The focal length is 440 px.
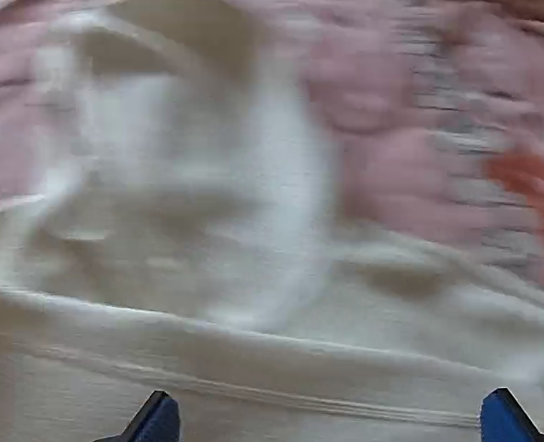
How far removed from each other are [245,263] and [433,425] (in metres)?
0.16

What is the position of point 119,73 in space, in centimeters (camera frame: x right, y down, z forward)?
(-14.9, -14.4, 39.1)

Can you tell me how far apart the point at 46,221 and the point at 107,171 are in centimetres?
6.4

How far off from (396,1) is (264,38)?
0.772ft

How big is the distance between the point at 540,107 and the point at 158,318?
507 mm

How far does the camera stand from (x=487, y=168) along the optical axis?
1.282 ft

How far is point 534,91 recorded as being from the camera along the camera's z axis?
1.590 ft

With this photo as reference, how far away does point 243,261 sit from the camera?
0.29m

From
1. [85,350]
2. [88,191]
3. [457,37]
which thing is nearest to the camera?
[85,350]

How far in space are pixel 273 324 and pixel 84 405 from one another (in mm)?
124

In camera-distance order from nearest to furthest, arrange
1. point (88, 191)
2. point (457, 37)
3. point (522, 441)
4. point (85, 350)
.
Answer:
point (522, 441) < point (85, 350) < point (88, 191) < point (457, 37)

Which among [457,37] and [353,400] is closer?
[353,400]

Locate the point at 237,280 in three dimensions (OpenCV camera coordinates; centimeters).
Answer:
(-2.3, 3.8, 28.2)

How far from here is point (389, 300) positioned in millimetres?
284

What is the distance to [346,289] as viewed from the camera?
0.28 metres

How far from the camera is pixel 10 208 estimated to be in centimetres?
28.5

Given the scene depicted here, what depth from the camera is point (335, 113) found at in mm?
401

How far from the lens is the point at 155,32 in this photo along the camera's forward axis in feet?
1.28

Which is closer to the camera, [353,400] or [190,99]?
[353,400]

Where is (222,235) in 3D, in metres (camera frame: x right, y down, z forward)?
(-0.034, 0.010, 0.300)

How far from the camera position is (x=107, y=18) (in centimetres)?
39.5

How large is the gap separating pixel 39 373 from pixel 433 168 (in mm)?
353

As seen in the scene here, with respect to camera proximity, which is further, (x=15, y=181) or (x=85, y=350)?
(x=15, y=181)
